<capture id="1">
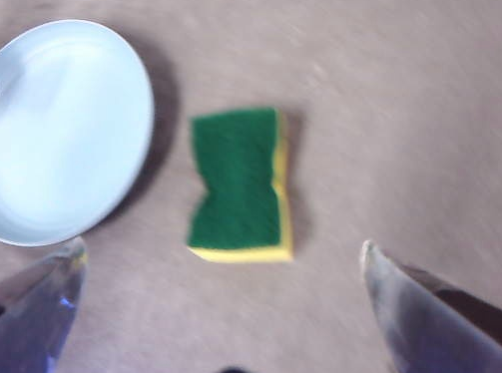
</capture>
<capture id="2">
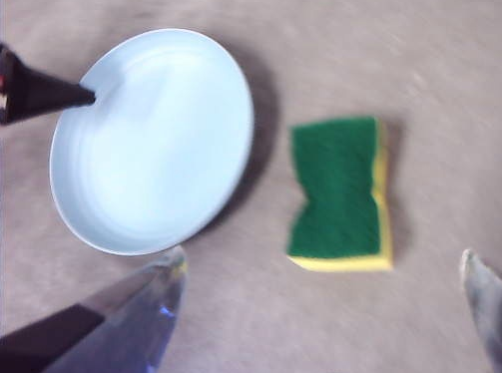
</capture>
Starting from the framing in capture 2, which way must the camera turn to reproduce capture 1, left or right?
right
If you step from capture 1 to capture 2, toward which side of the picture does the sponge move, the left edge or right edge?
right edge
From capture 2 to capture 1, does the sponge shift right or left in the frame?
left
